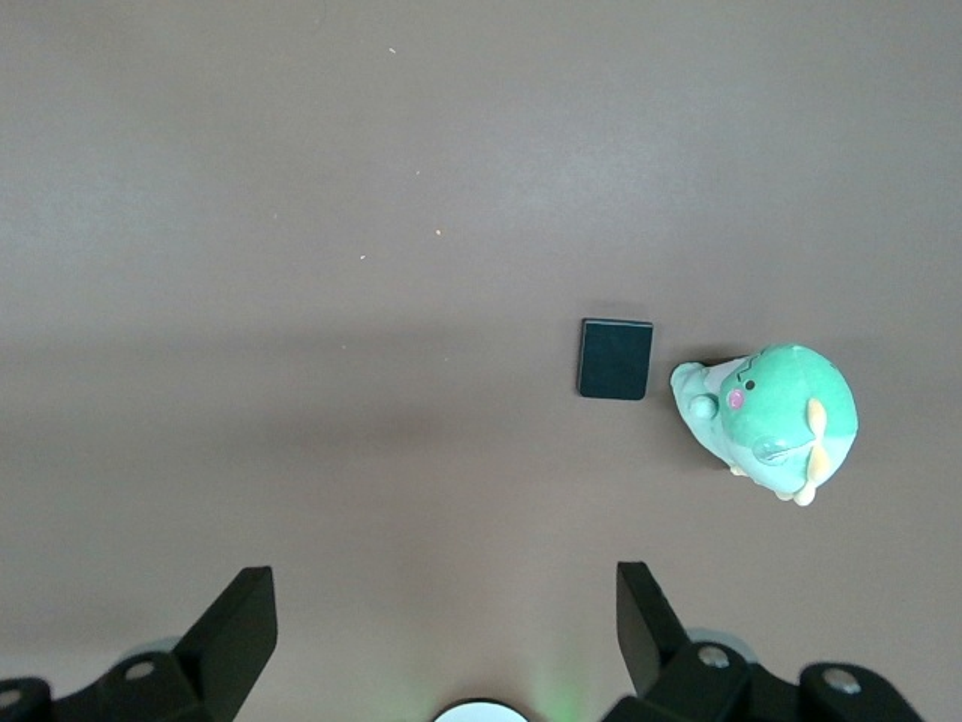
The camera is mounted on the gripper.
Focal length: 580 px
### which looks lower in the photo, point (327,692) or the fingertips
point (327,692)

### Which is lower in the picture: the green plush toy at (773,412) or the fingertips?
the fingertips

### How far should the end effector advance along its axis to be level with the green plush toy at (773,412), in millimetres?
290

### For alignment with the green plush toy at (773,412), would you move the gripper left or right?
right

